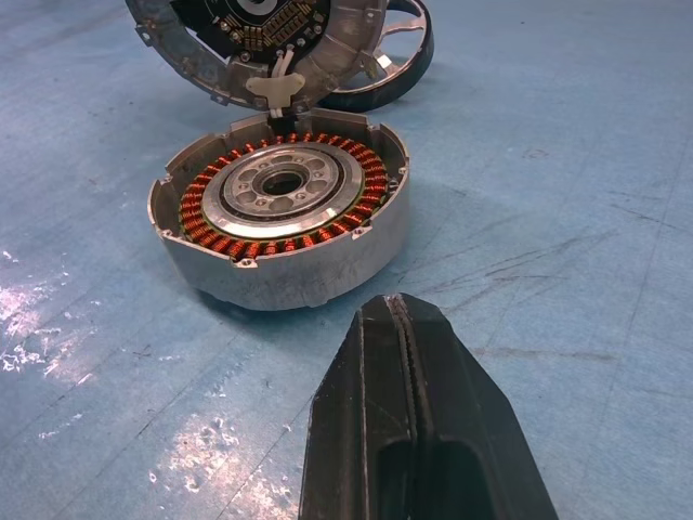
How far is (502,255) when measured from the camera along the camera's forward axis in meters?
0.166

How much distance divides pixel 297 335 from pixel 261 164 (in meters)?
0.072

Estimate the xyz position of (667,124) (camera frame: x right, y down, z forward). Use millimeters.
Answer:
(166, -69, 216)

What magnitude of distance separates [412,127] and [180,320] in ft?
0.523

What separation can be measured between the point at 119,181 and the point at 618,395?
24.1cm

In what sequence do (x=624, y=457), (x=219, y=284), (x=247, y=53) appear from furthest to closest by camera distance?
(x=247, y=53) > (x=219, y=284) > (x=624, y=457)

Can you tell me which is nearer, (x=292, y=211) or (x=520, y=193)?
(x=292, y=211)

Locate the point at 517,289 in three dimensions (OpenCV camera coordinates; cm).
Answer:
(6.4, 1.0, 15.4)

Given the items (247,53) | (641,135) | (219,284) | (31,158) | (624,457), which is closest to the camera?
(624,457)

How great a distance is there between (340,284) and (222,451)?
6.1cm

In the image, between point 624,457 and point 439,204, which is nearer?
point 624,457

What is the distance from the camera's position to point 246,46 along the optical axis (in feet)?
0.573

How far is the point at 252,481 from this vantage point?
119mm

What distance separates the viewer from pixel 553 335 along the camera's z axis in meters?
0.140

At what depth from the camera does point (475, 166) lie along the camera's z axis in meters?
0.207

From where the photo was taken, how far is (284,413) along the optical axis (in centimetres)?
13.1

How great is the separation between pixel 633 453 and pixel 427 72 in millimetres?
247

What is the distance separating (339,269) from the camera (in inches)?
5.42

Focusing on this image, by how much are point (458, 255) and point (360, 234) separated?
2.03 inches

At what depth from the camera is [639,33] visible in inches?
11.60

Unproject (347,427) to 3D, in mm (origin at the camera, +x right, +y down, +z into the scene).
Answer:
(1, 24, 63)

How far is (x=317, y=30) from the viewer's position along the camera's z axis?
0.550ft

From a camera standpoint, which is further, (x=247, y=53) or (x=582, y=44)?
(x=582, y=44)
